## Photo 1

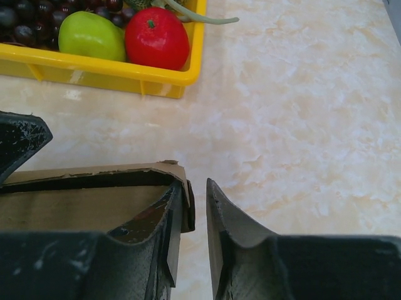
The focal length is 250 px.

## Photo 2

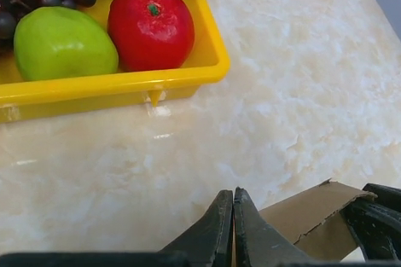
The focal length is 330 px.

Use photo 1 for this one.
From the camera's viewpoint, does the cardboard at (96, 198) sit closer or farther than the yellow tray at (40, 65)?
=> closer
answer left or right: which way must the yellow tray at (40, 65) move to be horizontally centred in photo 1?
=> right
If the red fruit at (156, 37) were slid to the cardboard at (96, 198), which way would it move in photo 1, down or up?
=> down
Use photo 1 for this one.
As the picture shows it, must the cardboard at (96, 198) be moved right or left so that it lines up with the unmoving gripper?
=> right
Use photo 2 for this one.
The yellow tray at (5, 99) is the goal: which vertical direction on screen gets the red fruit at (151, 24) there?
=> down
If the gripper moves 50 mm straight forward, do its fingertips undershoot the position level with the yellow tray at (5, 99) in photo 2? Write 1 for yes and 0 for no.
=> 1
